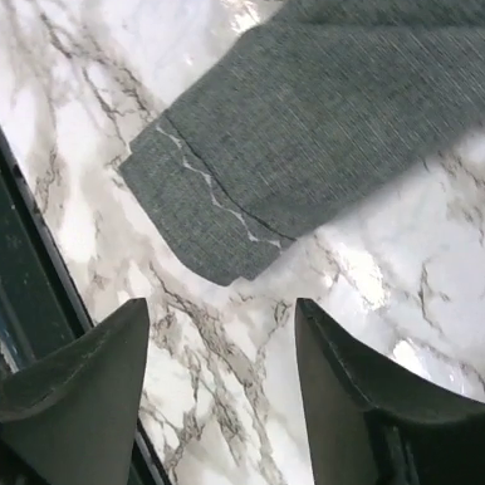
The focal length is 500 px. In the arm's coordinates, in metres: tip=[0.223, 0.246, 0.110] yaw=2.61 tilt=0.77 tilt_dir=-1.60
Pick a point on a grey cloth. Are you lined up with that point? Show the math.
Grey cloth: at (408, 38)
Spot straight below the gripper: (313, 245)
Offset right in the picture ≈ 0.042 m
Offset up in the picture ≈ 0.085 m
Picture right, in the arm's axes = (cos(yaw), sin(yaw)) = (cos(2.61), sin(2.61)) = (-0.862, 0.507)
Picture up, in the arm's axes = (-sin(yaw), cos(yaw)) = (-0.507, -0.862)
Move = offset right * picture right + offset up * picture up = 0.042 * (-0.862, 0.507) + 0.085 * (-0.507, -0.862) = (-0.079, -0.052) m
Goal = tip + move = (0.223, 0.246) + (-0.079, -0.052) = (0.144, 0.194) m
Length of the move = sqrt((-0.079)^2 + (-0.052)^2) = 0.095 m
Lined up (within 0.02 m)? 0.095 >= 0.02, so no
